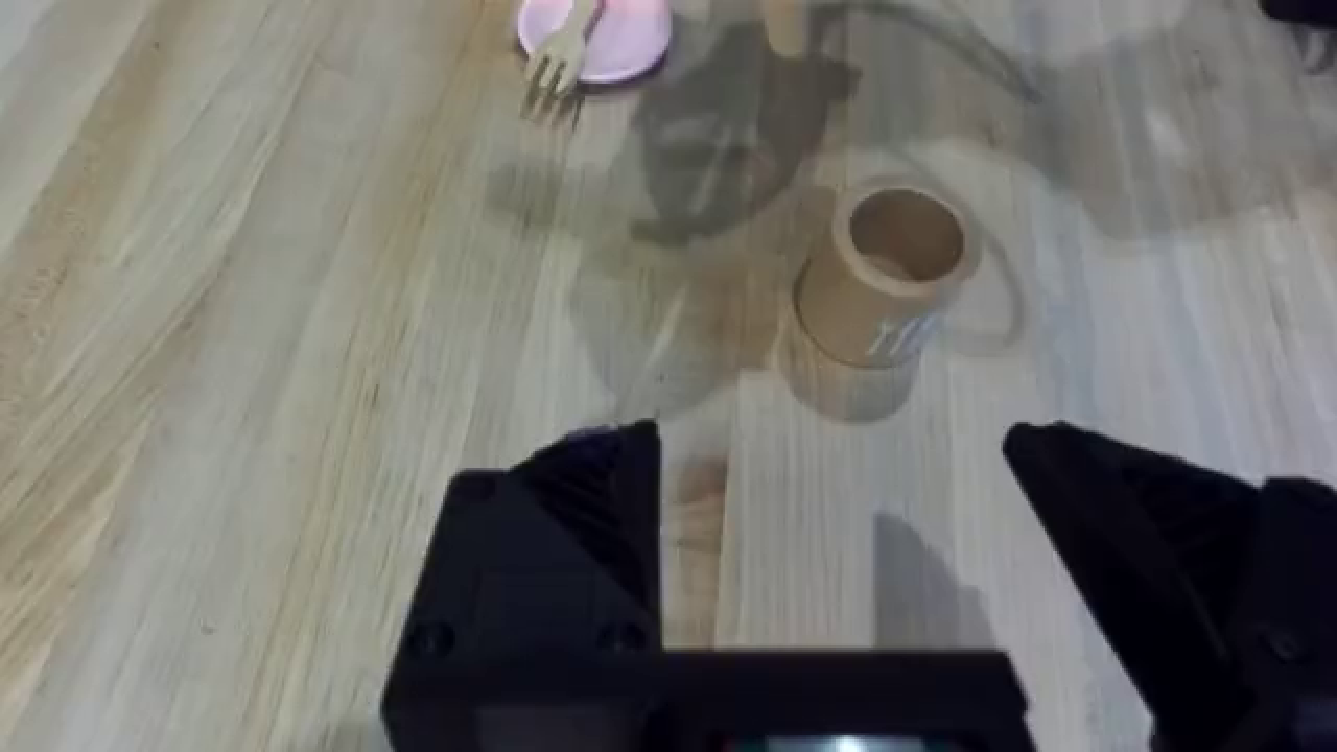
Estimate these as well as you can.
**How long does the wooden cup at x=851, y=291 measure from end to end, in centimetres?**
7.3

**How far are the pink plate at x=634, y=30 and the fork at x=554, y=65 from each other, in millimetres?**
55

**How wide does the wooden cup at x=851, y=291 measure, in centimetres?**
5.1

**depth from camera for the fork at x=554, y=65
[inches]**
14.7

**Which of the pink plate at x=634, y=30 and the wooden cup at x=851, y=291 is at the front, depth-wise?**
wooden cup

